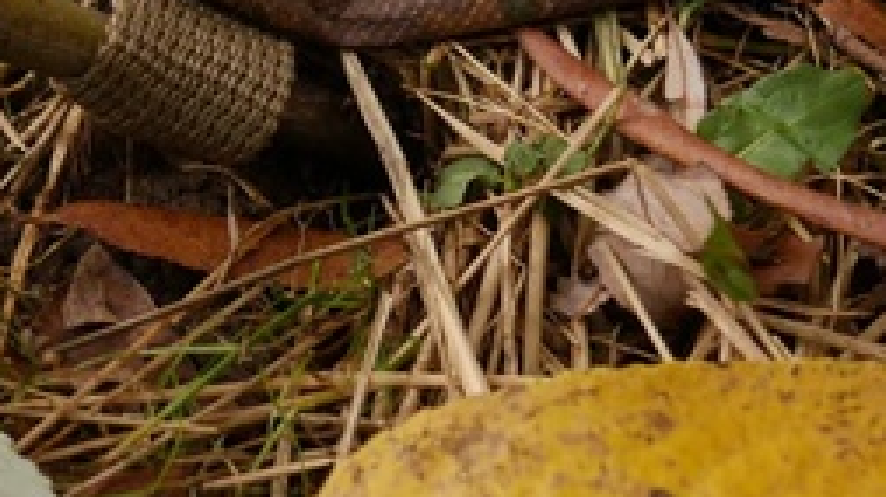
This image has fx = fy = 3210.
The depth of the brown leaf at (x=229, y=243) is 13 inches.
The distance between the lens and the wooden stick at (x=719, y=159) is 13 inches.
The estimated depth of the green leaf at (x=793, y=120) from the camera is 13 inches.
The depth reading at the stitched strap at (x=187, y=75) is 13 inches.
